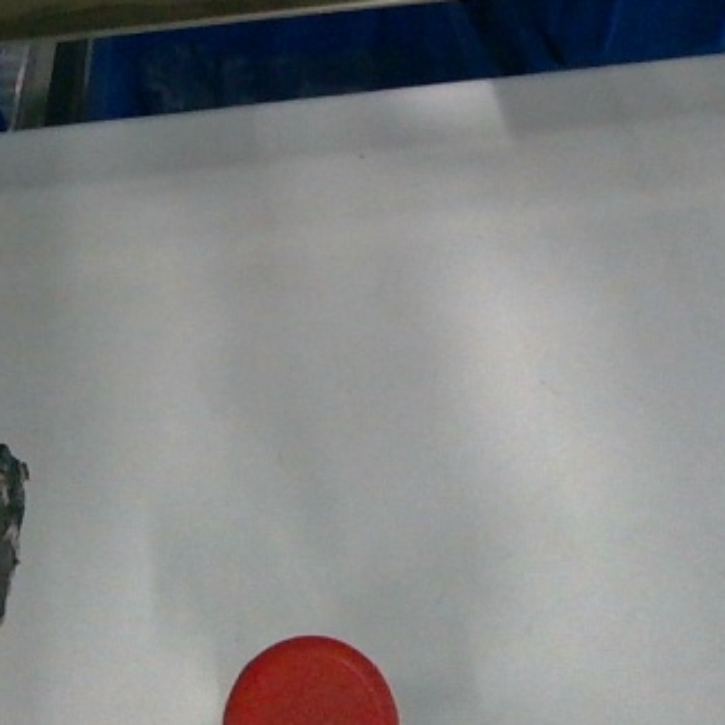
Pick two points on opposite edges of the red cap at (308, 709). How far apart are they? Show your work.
Physical size ≈ 3.6 cm
Opposite edges: (226, 709), (395, 709)
Size in pixels = 395 − 226 = 169 px
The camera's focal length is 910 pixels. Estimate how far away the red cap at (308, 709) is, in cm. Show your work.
Distance from the camera = focal length × physical size / size in pixels = 910 × 3.6 / 169 = 19.4 cm
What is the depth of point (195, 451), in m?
0.31
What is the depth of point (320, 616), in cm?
27.5
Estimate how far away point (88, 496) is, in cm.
29.8
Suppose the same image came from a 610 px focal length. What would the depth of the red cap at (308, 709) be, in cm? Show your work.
Distance from the camera = focal length × physical size / size in pixels = 610 × 3.6 / 169 = 13.0 cm
